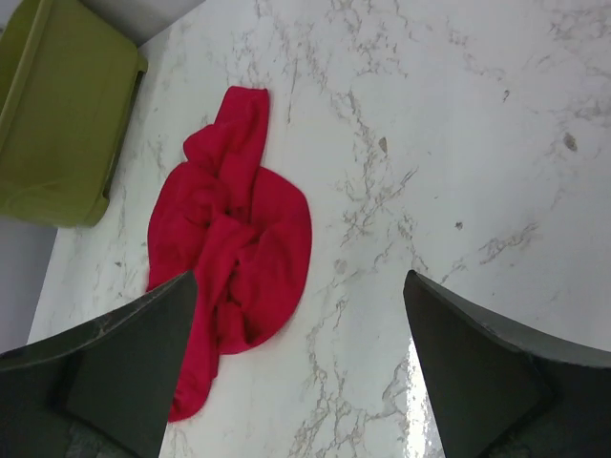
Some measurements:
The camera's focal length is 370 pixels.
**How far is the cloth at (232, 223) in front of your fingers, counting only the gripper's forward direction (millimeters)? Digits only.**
152

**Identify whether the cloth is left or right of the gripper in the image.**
left

